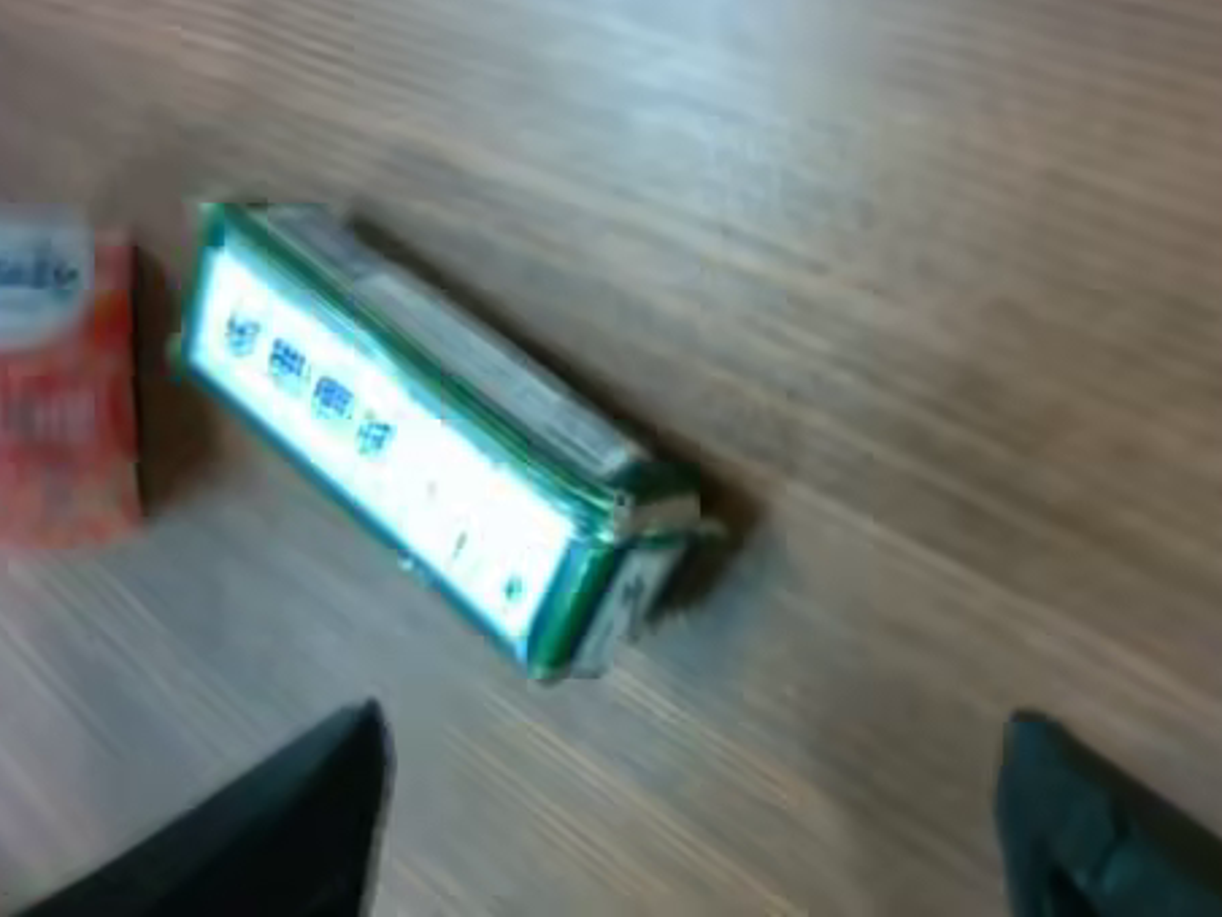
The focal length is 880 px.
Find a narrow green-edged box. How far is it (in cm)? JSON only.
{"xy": [523, 501], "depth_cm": 12.0}
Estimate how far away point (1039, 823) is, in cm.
8.3
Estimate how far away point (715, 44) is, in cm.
12.5
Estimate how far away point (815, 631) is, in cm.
13.0
